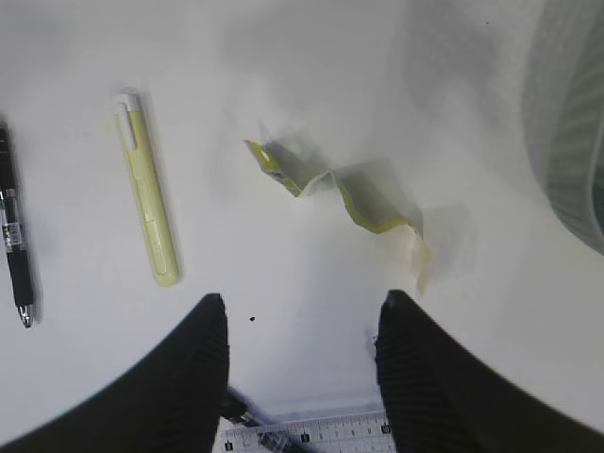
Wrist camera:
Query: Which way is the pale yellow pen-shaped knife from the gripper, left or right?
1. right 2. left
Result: 2
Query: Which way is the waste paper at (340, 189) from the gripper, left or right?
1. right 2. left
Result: 1
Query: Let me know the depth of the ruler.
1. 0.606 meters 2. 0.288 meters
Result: 2
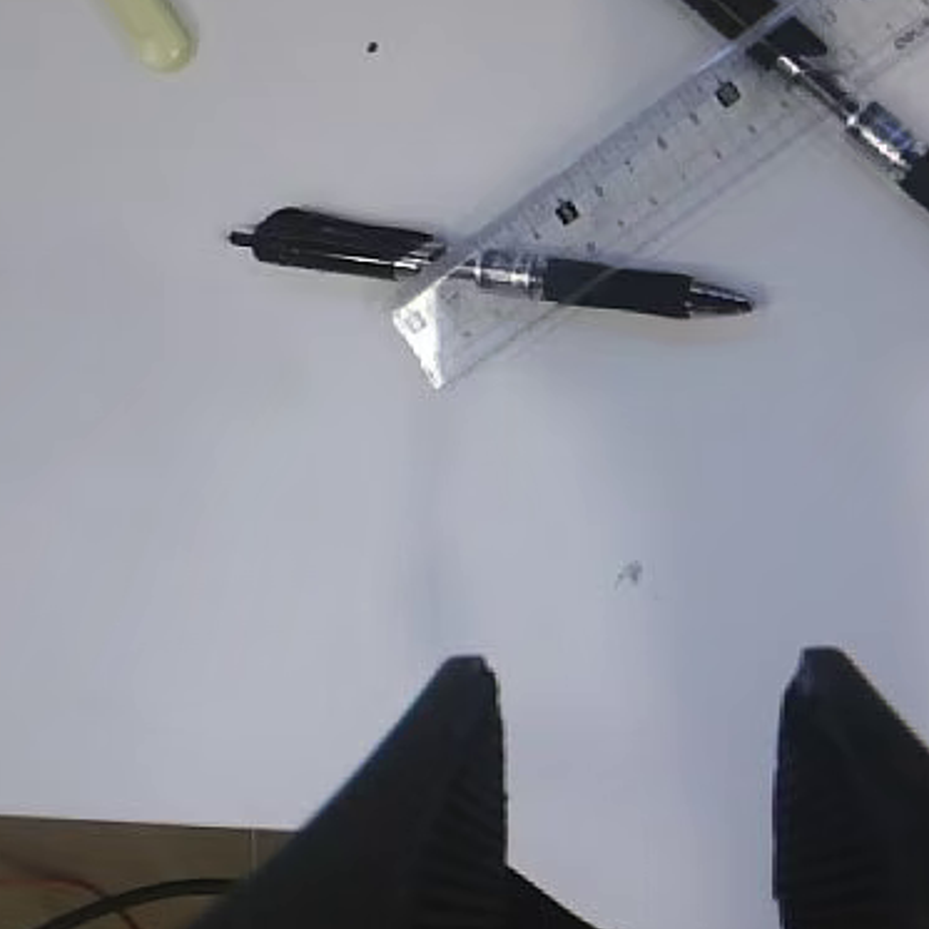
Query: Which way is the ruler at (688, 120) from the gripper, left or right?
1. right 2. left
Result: 1
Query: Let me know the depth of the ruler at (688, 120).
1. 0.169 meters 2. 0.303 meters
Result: 2
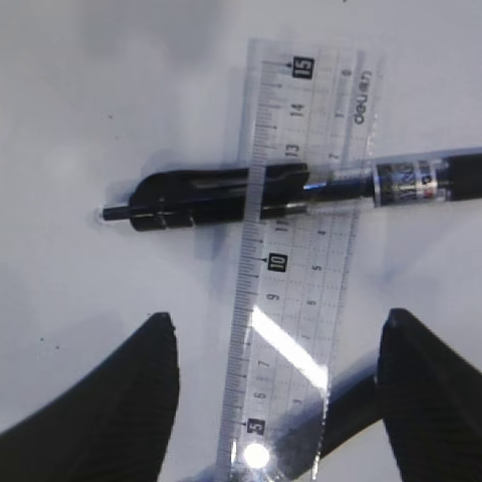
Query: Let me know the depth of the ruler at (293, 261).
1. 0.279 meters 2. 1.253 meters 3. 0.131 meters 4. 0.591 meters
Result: 3
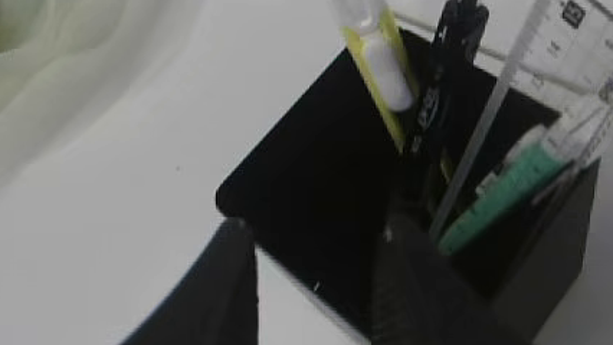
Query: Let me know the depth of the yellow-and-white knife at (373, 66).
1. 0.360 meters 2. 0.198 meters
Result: 2
